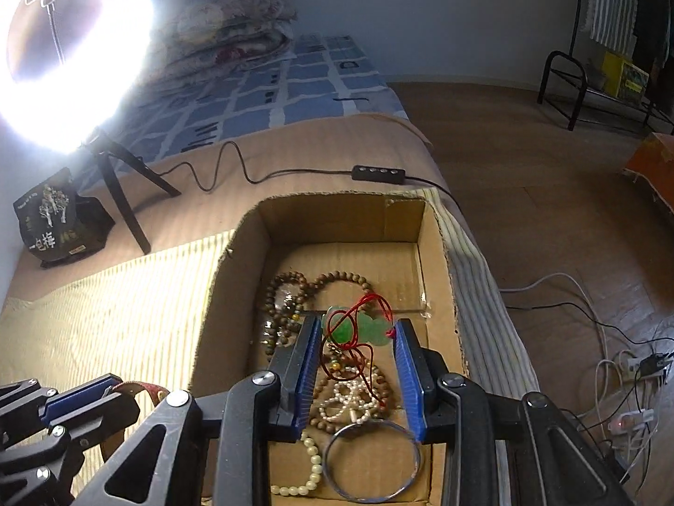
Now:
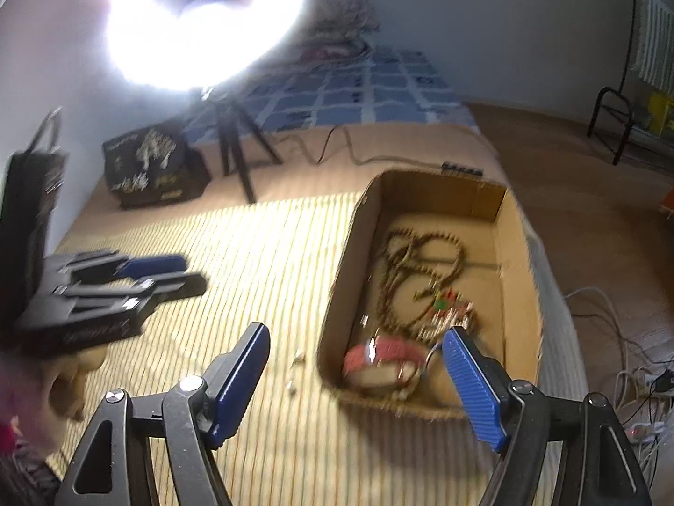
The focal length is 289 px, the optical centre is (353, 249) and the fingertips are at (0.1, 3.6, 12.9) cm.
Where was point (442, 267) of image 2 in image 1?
[345, 319]
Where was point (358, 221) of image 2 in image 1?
[225, 277]
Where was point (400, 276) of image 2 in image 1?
[293, 338]
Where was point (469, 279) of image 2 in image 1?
[382, 329]
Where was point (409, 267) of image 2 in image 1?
[302, 324]
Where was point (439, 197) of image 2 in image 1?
[340, 221]
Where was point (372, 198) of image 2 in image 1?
[248, 239]
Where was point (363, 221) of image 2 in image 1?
[235, 274]
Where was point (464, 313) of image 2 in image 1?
[374, 382]
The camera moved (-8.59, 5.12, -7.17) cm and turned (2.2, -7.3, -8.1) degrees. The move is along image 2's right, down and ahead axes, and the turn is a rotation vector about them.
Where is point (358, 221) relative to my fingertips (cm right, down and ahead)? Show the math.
In image 1: (225, 277)
Lens distortion: too large to triangulate
Depth: about 30.2 cm
Right of the camera = (x - centre x) * depth / focal length = (358 - 353) * 30.2 / 289 = 0.5 cm
Down from the camera = (y - centre y) * depth / focal length = (221 - 249) * 30.2 / 289 = -2.9 cm
From the fingertips = (right, down, depth) - fingertips = (0.5, -2.9, 30.2) - (0.1, 3.6, 12.9) = (0.4, -6.5, 17.3) cm
Between the fingers? no
